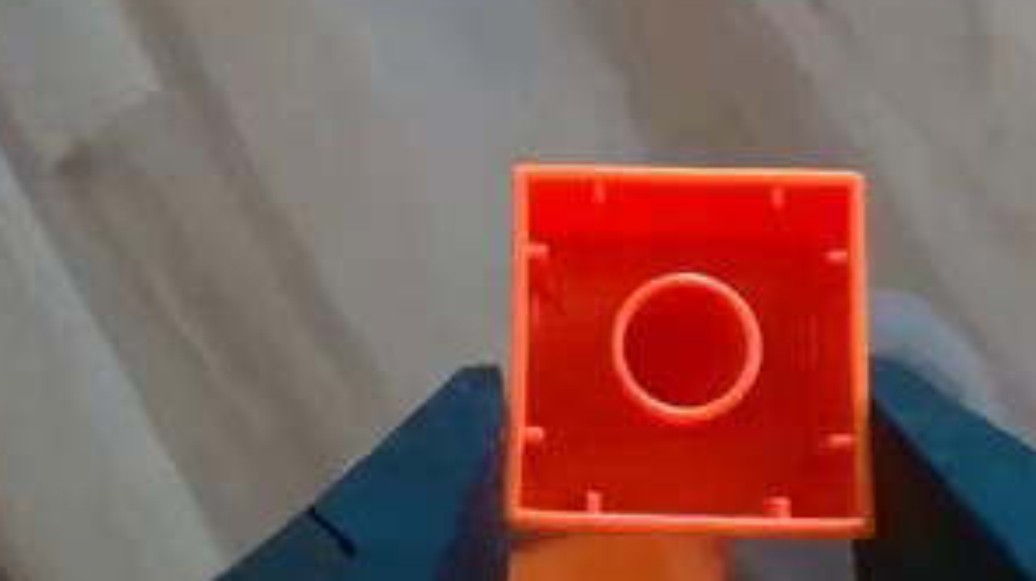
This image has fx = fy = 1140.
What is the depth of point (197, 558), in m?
0.261
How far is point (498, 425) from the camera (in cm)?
9.2
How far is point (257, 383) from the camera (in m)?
0.260
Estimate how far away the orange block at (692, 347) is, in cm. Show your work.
Real size ≈ 3.1 cm
Edges: (688, 529), (696, 169)
Apparent size = √((696 - 688)² + (529 - 169)²) = 360 px
Depth = focal length · real size / apparent size = 1140 · 3.1 / 360 = 9.8 cm
